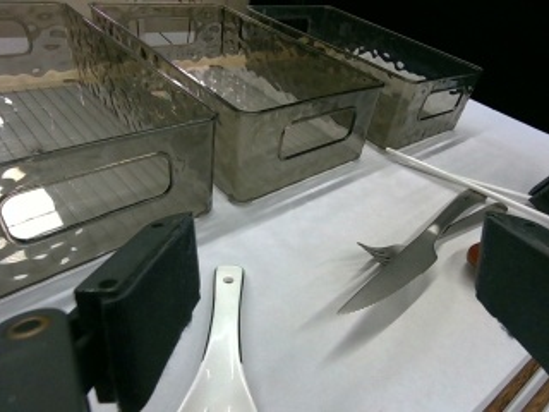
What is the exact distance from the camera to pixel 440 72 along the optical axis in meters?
0.448

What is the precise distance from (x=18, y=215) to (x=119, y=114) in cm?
13.9

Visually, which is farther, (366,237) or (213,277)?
(366,237)

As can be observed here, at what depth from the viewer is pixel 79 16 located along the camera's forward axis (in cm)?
34.9

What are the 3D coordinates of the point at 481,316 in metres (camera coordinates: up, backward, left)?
(-0.071, -0.227, -0.133)

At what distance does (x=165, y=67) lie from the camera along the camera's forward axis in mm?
288

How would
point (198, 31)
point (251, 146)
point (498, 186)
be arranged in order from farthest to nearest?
point (198, 31), point (498, 186), point (251, 146)

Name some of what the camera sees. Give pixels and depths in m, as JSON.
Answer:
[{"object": "white ladle-style spoon", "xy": [222, 361], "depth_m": 0.177}]

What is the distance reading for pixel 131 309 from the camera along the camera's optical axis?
6.7 centimetres

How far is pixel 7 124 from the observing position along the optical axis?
12.98 inches

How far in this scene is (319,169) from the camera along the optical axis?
12.76 inches

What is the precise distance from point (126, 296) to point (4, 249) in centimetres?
16.0

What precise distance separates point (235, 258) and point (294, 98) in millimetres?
243

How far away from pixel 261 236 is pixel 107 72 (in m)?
0.214

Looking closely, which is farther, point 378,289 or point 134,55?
point 134,55

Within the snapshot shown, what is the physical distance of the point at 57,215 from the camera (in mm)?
254

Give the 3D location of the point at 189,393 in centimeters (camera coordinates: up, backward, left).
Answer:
(-8.2, -16.5, 3.6)

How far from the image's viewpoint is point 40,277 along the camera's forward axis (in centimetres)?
20.9
